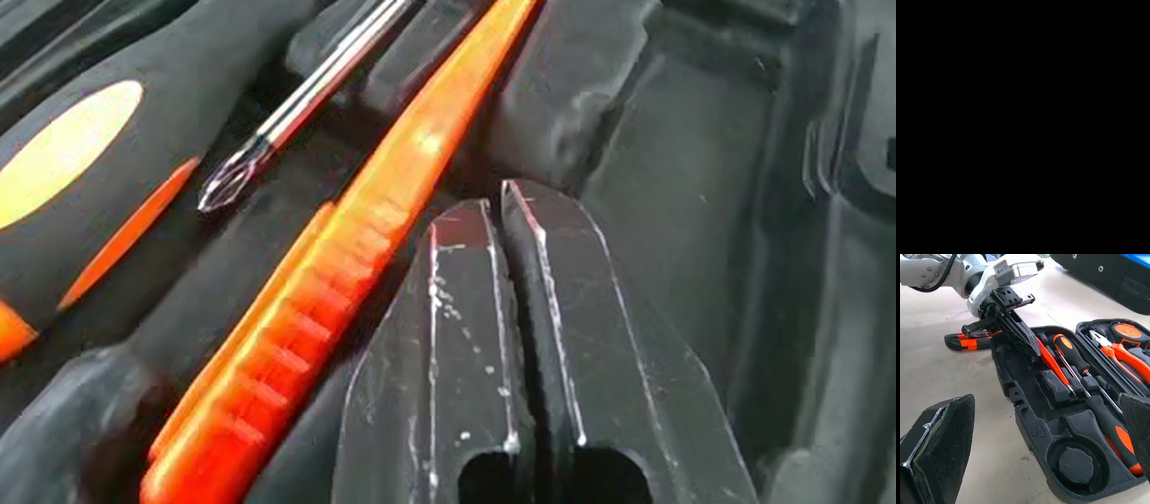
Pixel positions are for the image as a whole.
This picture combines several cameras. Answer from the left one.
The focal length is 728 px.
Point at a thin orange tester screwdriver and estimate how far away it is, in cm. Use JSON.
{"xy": [361, 246], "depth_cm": 10.1}
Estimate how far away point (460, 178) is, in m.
0.12
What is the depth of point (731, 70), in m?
0.15
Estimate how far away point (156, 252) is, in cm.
11.3
